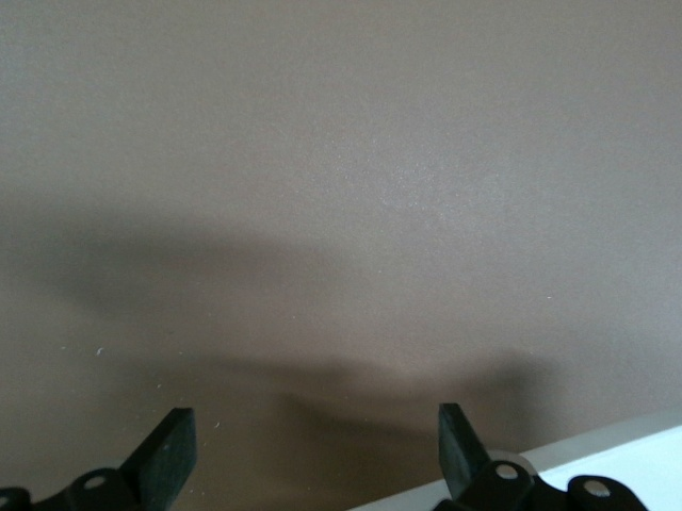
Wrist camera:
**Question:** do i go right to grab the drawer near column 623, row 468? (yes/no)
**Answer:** Yes.

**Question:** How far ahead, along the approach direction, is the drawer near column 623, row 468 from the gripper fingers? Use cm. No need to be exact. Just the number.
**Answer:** 3

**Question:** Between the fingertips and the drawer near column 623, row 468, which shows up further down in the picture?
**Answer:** The drawer near column 623, row 468.

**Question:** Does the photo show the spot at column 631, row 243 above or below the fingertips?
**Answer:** Above.

